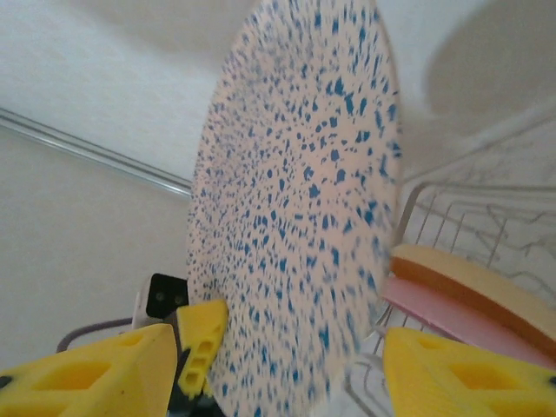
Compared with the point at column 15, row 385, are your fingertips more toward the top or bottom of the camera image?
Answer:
top
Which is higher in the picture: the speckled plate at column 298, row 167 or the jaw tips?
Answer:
the speckled plate at column 298, row 167
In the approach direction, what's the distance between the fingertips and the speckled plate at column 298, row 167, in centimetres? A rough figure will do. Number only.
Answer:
10
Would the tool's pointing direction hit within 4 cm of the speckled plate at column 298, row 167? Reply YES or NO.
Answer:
YES
